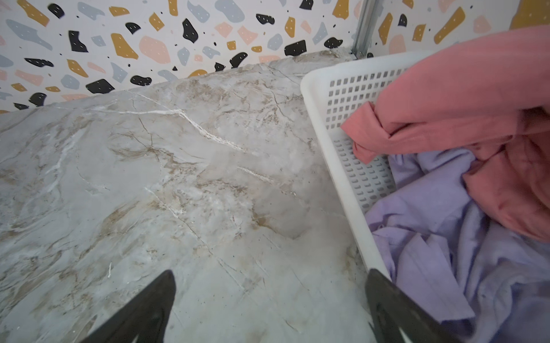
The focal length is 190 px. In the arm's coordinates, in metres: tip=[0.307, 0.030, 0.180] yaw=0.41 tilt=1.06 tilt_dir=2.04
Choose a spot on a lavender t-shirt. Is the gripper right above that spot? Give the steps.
Lavender t-shirt: at (440, 237)
Where the gripper would land: (282, 295)
Gap right in the picture ≈ 0.174 m
Gap up in the picture ≈ 0.045 m
Picture right, in the arm's axes = (cos(yaw), sin(yaw)) = (cos(0.41), sin(0.41)) = (0.917, 0.399)
Picture up, in the arm's axes = (-sin(yaw), cos(yaw)) = (-0.399, 0.917)
Move = gap right · picture right + gap up · picture up = 0.174 · (0.917, 0.399) + 0.045 · (-0.399, 0.917) = (0.142, 0.111) m
Target = tip + move = (0.307, 0.030) + (0.142, 0.111) = (0.449, 0.141) m
Distance to move = √(0.142² + 0.111²) = 0.180 m
Lined up (within 0.02 m)? 0.180 ≥ 0.02, so no
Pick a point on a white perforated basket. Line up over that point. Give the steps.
White perforated basket: at (333, 80)
Where the gripper would land: (282, 295)
Gap right in the picture ≈ 0.087 m
Gap up in the picture ≈ 0.242 m
Picture right, in the arm's axes = (cos(yaw), sin(yaw)) = (cos(0.41), sin(0.41)) = (0.917, 0.399)
Picture up, in the arm's axes = (-sin(yaw), cos(yaw)) = (-0.399, 0.917)
Move = gap right · picture right + gap up · picture up = 0.087 · (0.917, 0.399) + 0.242 · (-0.399, 0.917) = (-0.017, 0.257) m
Target = tip + move = (0.307, 0.030) + (-0.017, 0.257) = (0.290, 0.287) m
Distance to move = √((-0.017)² + 0.257²) = 0.258 m
Lined up to begin with (within 0.02 m)? 0.258 ≥ 0.02, so no
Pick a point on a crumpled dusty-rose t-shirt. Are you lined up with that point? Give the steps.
Crumpled dusty-rose t-shirt: at (464, 101)
Where the gripper would land: (282, 295)
Gap right in the picture ≈ 0.174 m
Gap up in the picture ≈ 0.132 m
Picture right, in the arm's axes = (cos(yaw), sin(yaw)) = (cos(0.41), sin(0.41)) = (0.917, 0.399)
Picture up, in the arm's axes = (-sin(yaw), cos(yaw)) = (-0.399, 0.917)
Move = gap right · picture right + gap up · picture up = 0.174 · (0.917, 0.399) + 0.132 · (-0.399, 0.917) = (0.107, 0.190) m
Target = tip + move = (0.307, 0.030) + (0.107, 0.190) = (0.414, 0.220) m
Distance to move = √(0.107² + 0.190²) = 0.218 m
Lined up (within 0.02 m)? 0.218 ≥ 0.02, so no
